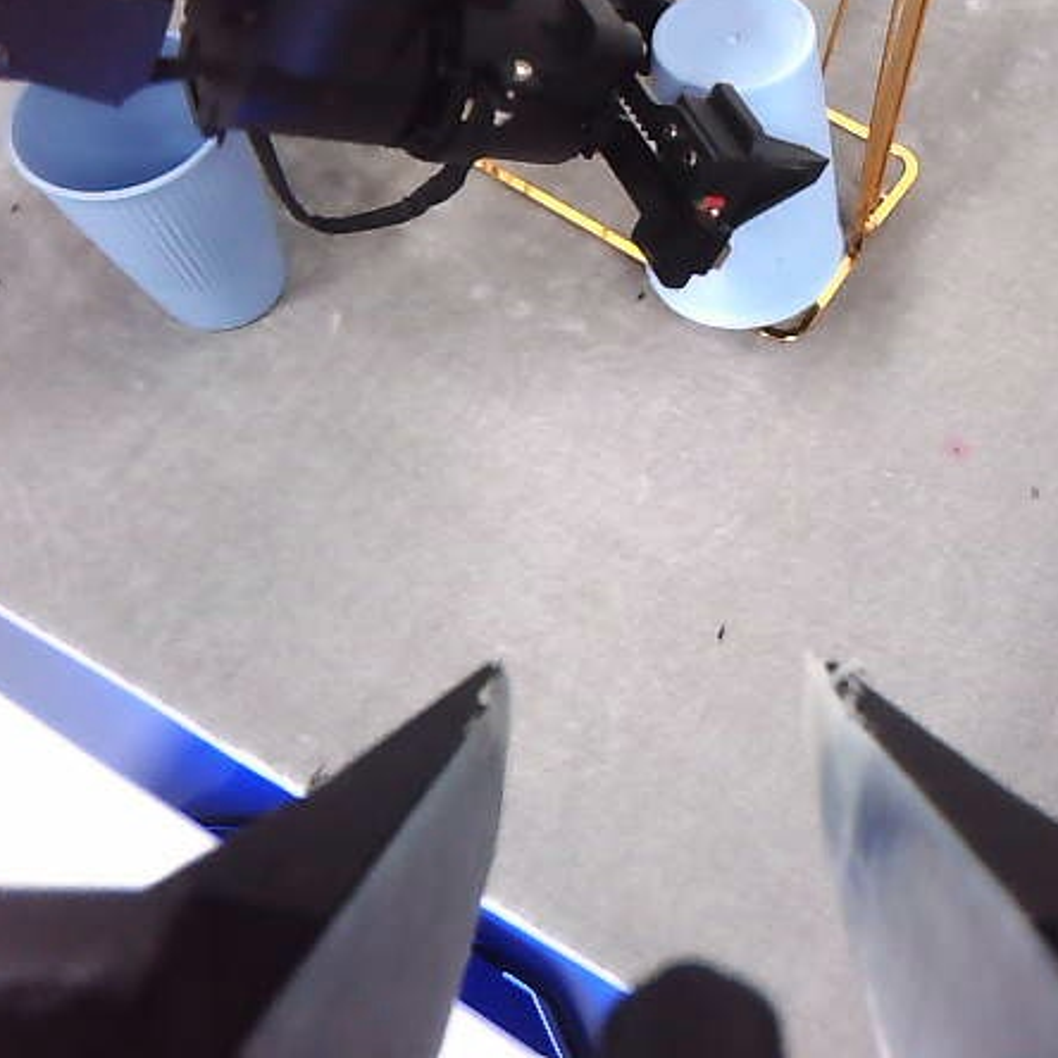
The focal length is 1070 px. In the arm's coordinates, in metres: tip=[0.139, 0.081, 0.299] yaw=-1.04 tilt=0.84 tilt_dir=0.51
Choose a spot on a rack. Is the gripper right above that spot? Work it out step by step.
Rack: pixel (897, 58)
Spot straight below the gripper: (643, 937)
Gap right in the picture ≈ 0.085 m
Gap up in the picture ≈ 0.297 m
Picture right, in the arm's axes = (cos(yaw), sin(yaw)) = (cos(-1.04), sin(-1.04)) = (0.506, -0.862)
Picture up, in the arm's axes = (-sin(yaw), cos(yaw)) = (0.862, 0.506)
Move = gap right × picture right + gap up × picture up = 0.085 × (0.506, -0.862) + 0.297 × (0.862, 0.506) = (0.299, 0.077) m
Target = tip + move = (0.139, 0.081) + (0.299, 0.077) = (0.438, 0.158) m
Distance to move = √(0.299² + 0.077²) = 0.309 m
Lined up (within 0.02 m)? 0.309 ≥ 0.02, so no
